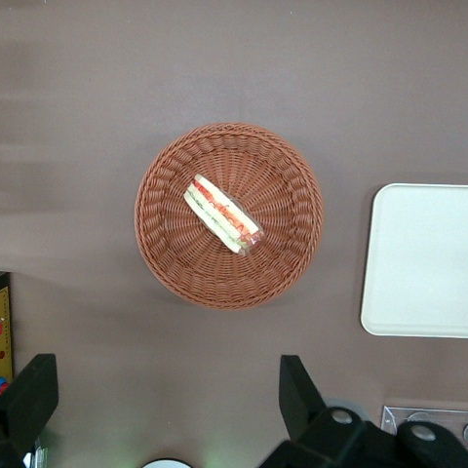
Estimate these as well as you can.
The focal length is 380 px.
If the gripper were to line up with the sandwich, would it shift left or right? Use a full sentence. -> Compared with the jaws, the sandwich is off to the right.
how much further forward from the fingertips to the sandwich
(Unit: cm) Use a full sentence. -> In the gripper's forward direction, the gap from the tips to the sandwich measures 39.8 centimetres.
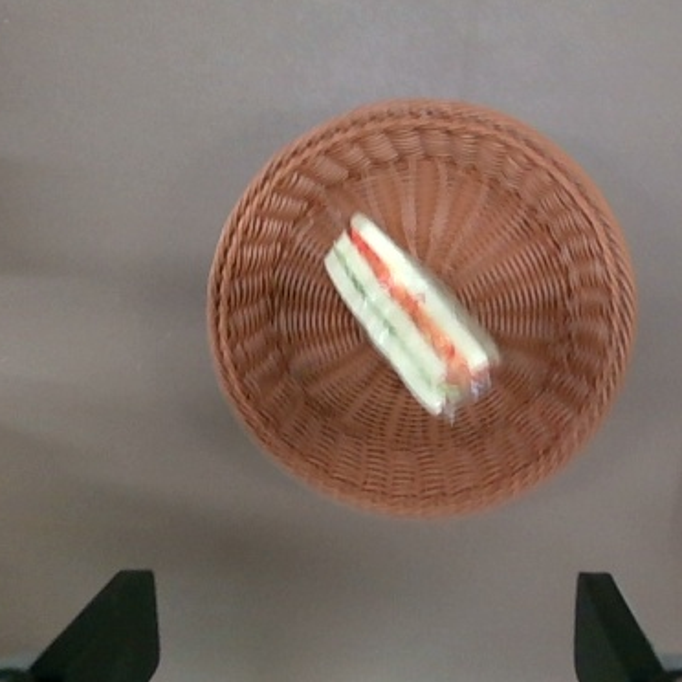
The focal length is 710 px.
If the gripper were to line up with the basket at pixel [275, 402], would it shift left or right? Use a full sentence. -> Compared with the jaws, the basket is off to the left.
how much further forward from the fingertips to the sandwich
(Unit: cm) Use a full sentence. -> In the gripper's forward direction, the gap from the tips to the sandwich measures 29.4 centimetres.
